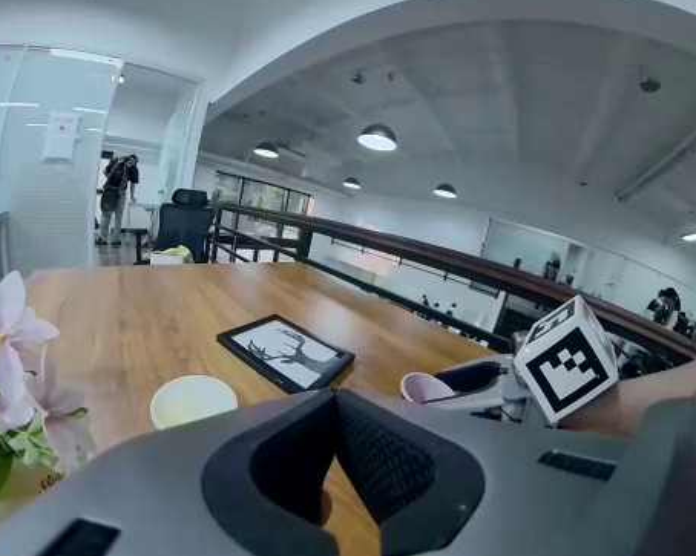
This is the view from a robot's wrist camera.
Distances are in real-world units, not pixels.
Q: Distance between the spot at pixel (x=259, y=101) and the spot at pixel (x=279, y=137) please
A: 1.27 m.
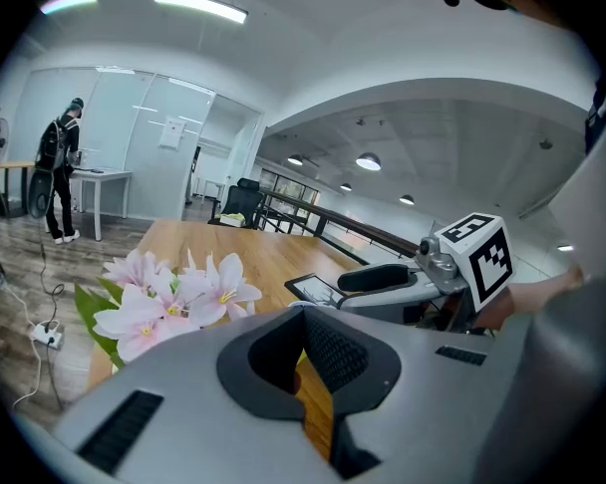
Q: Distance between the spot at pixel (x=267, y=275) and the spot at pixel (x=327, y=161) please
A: 6.13 m.
